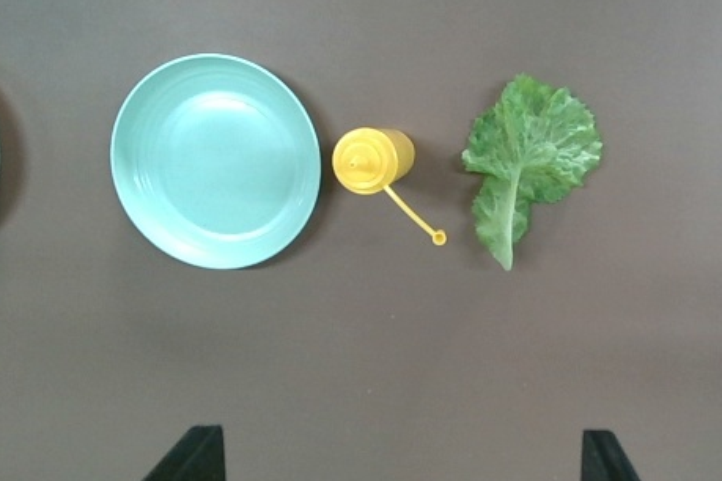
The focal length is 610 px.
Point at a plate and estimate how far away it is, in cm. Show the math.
Location: (213, 145)
Endpoints: (215, 54), (215, 268)
Span in the image = 268 − 54 = 214 px
Physical span ≈ 19.9 cm
Depth = focal length × physical span / span in the image = 610 × 19.9 / 214 = 56.7 cm
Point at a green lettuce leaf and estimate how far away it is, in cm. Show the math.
Location: (534, 148)
Endpoints: (474, 216), (575, 97)
Span in the image = √((575 − 474)² + (216 − 97)²) = 156 px
Physical span ≈ 14.2 cm
Depth = focal length × physical span / span in the image = 610 × 14.2 / 156 = 55.5 cm
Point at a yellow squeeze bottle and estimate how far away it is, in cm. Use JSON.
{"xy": [373, 157], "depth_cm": 42.9}
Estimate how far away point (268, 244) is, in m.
0.578
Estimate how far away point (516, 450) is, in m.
0.621
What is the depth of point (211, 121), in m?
0.575
